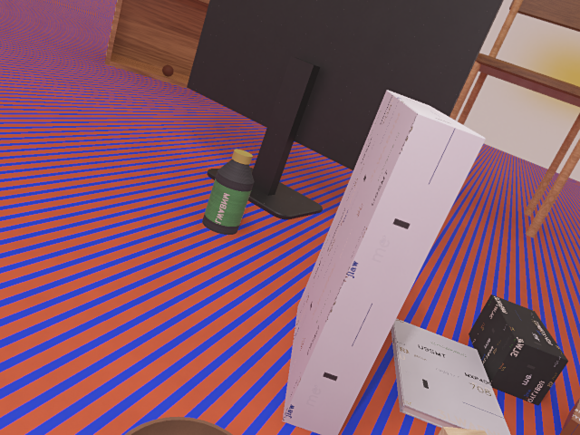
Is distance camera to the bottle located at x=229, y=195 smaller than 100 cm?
Yes
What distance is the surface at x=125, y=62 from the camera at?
182.4 cm
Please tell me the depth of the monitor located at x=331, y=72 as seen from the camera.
90.4 cm
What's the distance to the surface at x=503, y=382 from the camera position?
61.6 cm
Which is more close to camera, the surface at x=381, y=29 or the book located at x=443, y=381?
The book located at x=443, y=381
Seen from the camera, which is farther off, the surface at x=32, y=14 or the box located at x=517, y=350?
The surface at x=32, y=14
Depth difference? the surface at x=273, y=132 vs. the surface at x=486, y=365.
31.2 cm
